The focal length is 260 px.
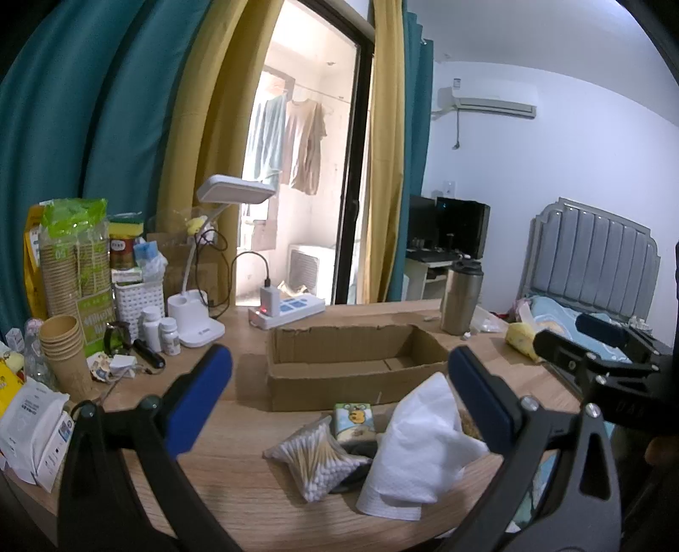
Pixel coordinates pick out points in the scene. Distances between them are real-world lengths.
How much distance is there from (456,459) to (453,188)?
221.2 centimetres

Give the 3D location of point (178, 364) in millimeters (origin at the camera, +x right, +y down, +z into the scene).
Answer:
(-262, 148, 351)

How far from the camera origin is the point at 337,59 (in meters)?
1.44

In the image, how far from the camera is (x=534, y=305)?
4.517ft

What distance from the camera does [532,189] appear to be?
5.453 ft

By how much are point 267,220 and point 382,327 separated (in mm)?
2333

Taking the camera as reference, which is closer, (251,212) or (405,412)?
(405,412)

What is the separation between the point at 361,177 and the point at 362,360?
117.2cm

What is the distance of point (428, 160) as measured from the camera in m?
2.17

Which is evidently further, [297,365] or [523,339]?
[523,339]

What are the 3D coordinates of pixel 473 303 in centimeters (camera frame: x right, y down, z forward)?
(30.8, 6.7, 53.2)

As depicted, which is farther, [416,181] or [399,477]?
[416,181]

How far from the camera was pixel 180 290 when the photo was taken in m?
0.48

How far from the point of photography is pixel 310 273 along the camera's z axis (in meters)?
2.64

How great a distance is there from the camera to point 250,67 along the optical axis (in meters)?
0.51

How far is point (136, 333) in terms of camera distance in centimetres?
35.1

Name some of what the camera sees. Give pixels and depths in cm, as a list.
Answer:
- crumpled white cloth [420,442]: 20.3 cm
- small green tissue pack [353,418]: 27.6 cm
- white basket [138,299]: 35.5 cm

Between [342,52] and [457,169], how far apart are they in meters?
1.40
